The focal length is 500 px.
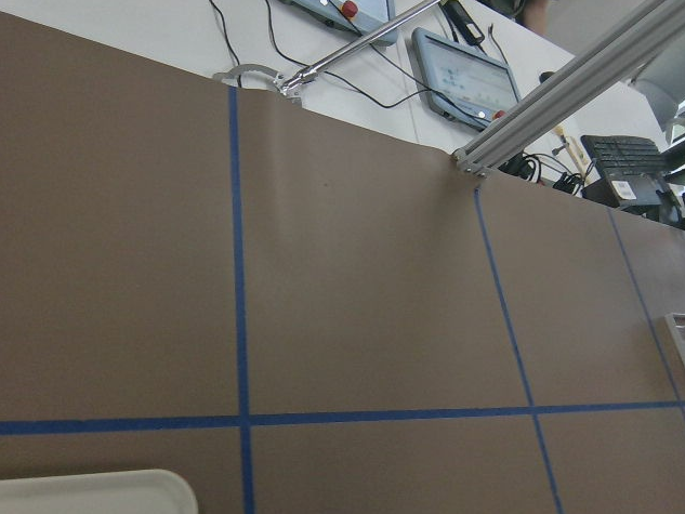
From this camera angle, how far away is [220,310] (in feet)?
1.473

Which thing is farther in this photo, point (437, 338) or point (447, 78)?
point (447, 78)

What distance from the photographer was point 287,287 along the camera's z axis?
0.487m

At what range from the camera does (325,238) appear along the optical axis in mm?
529

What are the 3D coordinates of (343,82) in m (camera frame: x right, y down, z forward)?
(0.002, -0.274, 0.794)

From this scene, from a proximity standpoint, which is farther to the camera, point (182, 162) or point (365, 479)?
point (182, 162)

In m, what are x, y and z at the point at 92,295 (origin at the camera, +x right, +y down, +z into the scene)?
(-0.202, 0.032, 0.408)

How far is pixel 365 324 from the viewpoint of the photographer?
0.508 metres

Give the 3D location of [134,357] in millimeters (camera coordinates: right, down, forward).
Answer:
(-166, 80, 402)

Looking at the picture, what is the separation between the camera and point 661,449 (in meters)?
0.615

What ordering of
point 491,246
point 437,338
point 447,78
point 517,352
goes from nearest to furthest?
point 437,338
point 517,352
point 491,246
point 447,78

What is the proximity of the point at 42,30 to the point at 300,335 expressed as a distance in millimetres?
386

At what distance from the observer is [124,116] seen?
0.487 metres

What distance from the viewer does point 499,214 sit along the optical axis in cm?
66.5

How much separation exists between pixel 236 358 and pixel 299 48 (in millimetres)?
534

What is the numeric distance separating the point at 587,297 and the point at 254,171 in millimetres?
468

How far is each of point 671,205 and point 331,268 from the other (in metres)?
0.741

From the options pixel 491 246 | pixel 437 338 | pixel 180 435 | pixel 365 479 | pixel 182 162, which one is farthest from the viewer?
pixel 491 246

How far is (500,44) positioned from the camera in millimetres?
1020

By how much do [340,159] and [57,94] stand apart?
288 millimetres

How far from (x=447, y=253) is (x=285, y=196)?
8.08 inches

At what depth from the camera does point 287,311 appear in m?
0.477

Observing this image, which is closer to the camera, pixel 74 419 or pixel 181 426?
pixel 74 419
